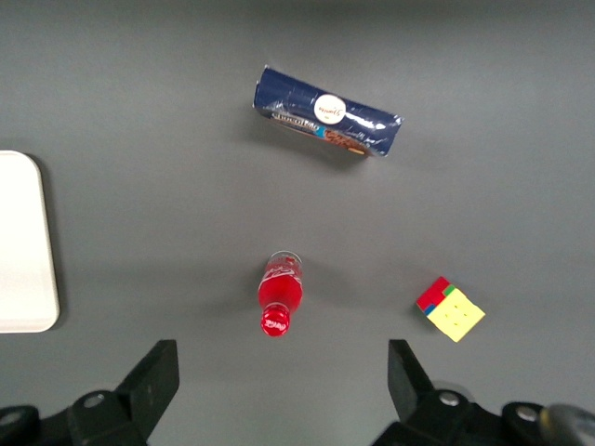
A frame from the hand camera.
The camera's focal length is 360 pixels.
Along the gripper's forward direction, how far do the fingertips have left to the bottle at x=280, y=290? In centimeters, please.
23
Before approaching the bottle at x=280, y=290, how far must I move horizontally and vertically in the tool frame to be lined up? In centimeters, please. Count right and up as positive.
(-1, -5)
